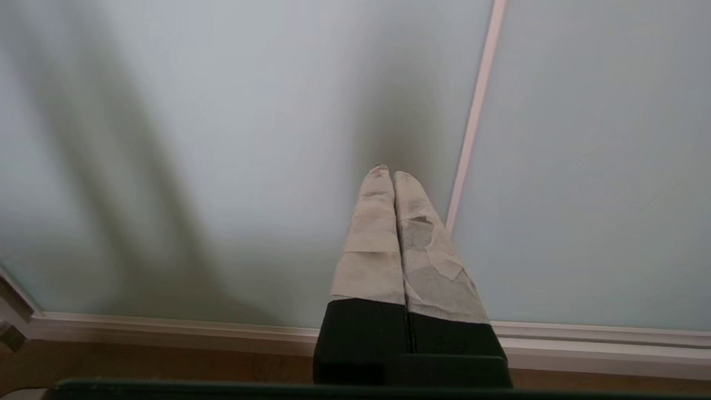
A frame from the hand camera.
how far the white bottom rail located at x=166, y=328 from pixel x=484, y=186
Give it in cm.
73.5cm
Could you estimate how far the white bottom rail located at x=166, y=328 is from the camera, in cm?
79.3cm
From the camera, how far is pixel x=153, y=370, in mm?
738mm
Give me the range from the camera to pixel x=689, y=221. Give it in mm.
592mm
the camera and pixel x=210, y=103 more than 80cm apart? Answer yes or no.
no
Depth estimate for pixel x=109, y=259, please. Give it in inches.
27.1in
